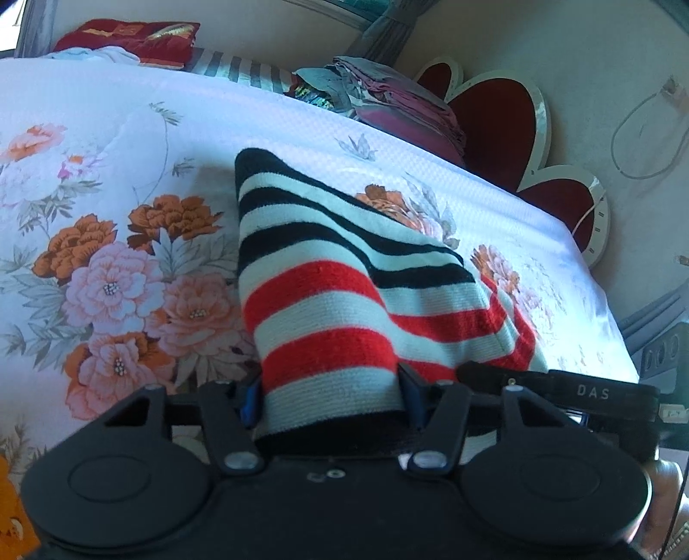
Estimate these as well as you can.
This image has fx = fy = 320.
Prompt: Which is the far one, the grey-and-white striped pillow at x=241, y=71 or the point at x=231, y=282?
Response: the grey-and-white striped pillow at x=241, y=71

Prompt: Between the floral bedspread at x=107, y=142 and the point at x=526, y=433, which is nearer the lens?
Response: the point at x=526, y=433

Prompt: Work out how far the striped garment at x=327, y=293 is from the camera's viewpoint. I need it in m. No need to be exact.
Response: 0.13 m

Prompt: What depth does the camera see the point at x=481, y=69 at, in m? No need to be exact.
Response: 1.24 m

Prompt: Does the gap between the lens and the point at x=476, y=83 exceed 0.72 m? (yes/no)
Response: yes

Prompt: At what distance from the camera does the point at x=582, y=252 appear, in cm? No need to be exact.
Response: 78 cm

